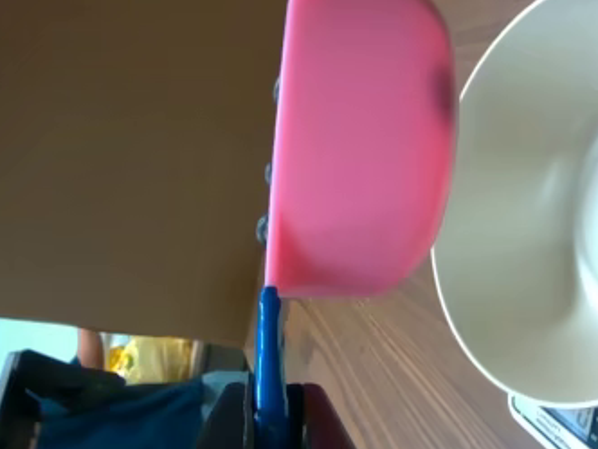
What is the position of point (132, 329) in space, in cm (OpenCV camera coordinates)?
(-29.7, 18.5, 103.6)

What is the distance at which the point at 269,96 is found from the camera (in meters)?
0.967

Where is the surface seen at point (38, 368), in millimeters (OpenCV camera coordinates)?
(-186, 103, 414)

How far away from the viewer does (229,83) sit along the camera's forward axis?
37.37 inches

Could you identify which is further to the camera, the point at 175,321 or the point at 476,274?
the point at 175,321

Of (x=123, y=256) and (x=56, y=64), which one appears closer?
(x=56, y=64)

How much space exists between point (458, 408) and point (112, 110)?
0.713 metres

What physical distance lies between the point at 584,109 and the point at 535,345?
0.116 meters

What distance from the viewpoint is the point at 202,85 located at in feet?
3.090

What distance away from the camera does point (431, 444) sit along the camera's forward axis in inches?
18.60

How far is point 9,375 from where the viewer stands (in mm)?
412

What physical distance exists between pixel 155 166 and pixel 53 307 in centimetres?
30.4

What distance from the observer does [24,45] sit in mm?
872

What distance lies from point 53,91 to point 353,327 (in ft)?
1.995

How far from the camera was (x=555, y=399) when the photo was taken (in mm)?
218

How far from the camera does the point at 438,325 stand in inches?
18.97

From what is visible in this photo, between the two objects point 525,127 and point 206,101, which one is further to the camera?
point 206,101

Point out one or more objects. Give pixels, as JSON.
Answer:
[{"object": "pink scoop", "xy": [355, 136]}]
